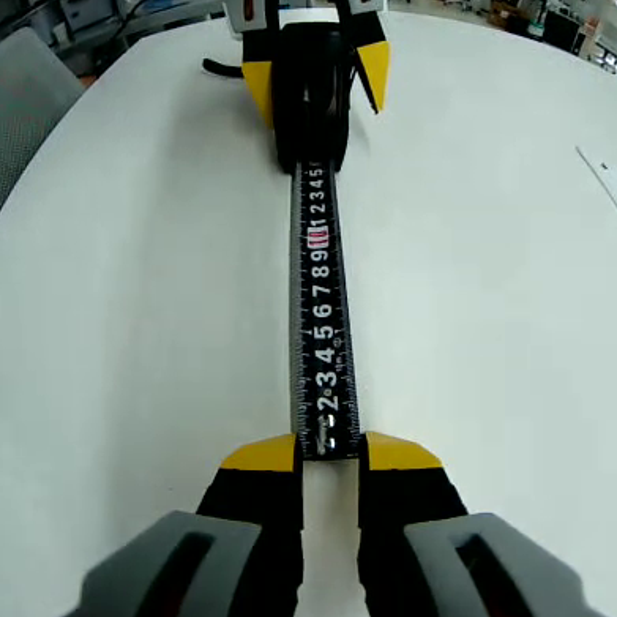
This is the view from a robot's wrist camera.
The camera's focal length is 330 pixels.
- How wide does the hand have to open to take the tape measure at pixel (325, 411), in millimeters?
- 23 mm.
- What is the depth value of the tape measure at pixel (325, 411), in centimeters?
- 11.8 cm.
